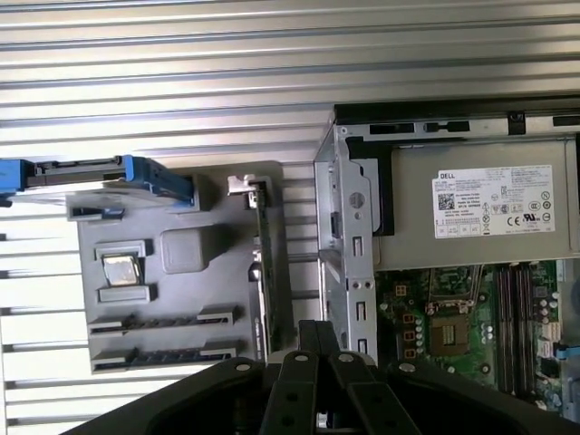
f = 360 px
The spot at (226,131) lies at roughly 37.7 centimetres from the camera.
The spot at (378,210) is at a depth of 21.0 centimetres.
In this image, the spot at (321,283) is behind the spot at (417,146) by roughly 14.4 centimetres.
The spot at (102,69) is at a depth of 37.6 centimetres.
The spot at (237,221) has a depth from the camera of 37.1 centimetres.
From where the picture was taken, the spot at (33,89) is about 37.6 centimetres away.
